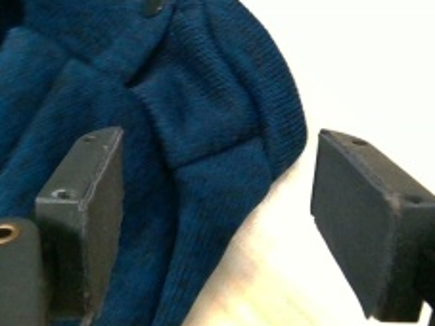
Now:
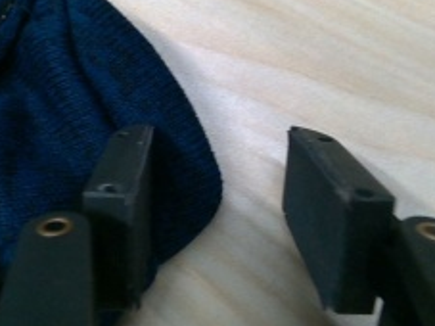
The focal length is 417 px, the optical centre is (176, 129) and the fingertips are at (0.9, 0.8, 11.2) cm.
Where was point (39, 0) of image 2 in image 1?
out of view
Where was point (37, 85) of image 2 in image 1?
[186, 61]
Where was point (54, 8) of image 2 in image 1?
[196, 3]
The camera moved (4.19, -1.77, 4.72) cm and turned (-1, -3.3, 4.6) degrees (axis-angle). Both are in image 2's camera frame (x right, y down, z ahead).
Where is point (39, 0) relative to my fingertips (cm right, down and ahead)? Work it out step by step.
In image 1: out of view, so can't triangulate
Depth: about 12.7 cm
Right of the camera = (x - centre x) * depth / focal length = (39 - 176) * 12.7 / 417 = -4.2 cm
Down from the camera = (y - centre y) * depth / focal length = (0 - 129) * 12.7 / 417 = -3.9 cm
From the fingertips = (right, down, depth) - fingertips = (-4.2, -3.9, 12.7) - (0.9, 0.8, 11.2) = (-5.1, -4.7, 1.5) cm
Would the fingertips close on that exact spot? no
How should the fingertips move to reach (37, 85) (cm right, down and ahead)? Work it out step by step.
In image 1: (186, 61)
Lens distortion: small
With the camera's turn undone = (186, 61) rotated by (1, 3.3, -4.6) degrees = (204, 52)
Disparity in x = 204 - 37 = 167 px
Pixels from centre = 204 - 176 = 28 px
Depth = (focal length * move right - pixels from centre * move ahead) / disparity = (417 * 4.19 - 28 * 4.72) / 167 = (1747.23 - 132.16) / 167 = 1615.07 / 167 = 9.7 cm
Right of the camera = (x - centre x) * depth / focal length = (37 - 176) * 9.7 / 417 = -3.2 cm
Down from the camera = (y - centre y) * depth / focal length = (85 - 129) * 9.7 / 417 = -1.0 cm
From the fingertips = (right, down, depth) - fingertips = (-3.2, -1.0, 9.7) - (0.9, 0.8, 11.2) = (-4.1, -1.8, -1.5) cm
Would the fingertips close on that exact spot? no
